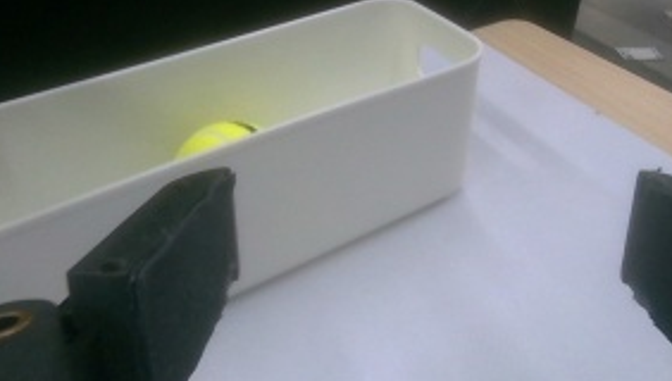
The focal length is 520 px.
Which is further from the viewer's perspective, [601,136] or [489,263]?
[601,136]

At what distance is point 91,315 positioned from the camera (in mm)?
68

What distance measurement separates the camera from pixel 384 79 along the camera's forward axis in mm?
347

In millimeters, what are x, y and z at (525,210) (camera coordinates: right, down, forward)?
(113, 12, 300)

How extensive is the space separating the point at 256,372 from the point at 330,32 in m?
0.192

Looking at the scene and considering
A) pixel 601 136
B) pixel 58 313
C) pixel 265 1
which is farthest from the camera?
pixel 265 1

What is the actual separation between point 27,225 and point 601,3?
92.74 inches

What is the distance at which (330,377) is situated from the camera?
0.240 meters

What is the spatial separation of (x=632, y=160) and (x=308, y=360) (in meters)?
0.242

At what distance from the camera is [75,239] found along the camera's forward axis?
0.210 metres

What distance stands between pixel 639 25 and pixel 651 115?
6.020ft

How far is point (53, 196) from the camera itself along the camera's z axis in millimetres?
290

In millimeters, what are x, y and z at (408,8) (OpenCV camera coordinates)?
(44, -110, 305)

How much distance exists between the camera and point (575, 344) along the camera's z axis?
0.236 m

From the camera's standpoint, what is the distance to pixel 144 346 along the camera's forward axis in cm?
6.8

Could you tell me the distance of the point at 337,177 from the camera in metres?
0.254

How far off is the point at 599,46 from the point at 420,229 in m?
1.822

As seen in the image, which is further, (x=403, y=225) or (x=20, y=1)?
(x=20, y=1)

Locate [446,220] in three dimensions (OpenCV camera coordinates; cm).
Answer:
(6.6, 1.7, 30.2)

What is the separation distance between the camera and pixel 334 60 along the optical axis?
32.2 cm

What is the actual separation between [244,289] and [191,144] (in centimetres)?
7.9

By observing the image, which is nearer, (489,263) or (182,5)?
(489,263)

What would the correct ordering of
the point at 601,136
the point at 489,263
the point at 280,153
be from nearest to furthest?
the point at 280,153, the point at 489,263, the point at 601,136
